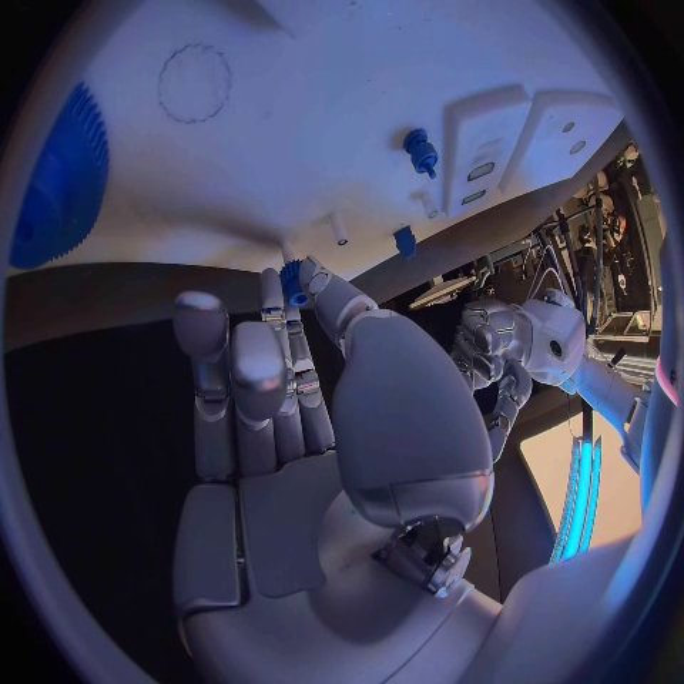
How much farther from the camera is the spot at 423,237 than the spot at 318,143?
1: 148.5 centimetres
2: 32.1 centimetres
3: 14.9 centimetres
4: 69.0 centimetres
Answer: 3
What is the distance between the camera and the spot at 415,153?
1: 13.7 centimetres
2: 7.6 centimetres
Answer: 2
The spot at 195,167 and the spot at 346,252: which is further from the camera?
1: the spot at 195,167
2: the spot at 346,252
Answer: 2
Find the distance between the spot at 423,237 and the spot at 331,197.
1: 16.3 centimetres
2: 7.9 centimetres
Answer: 1
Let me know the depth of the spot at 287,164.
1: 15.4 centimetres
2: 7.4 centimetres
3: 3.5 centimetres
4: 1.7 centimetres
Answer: 2
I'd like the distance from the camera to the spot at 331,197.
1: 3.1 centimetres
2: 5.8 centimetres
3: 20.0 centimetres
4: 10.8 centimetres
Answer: 4
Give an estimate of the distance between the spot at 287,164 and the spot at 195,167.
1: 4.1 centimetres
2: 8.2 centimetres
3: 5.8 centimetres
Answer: 1
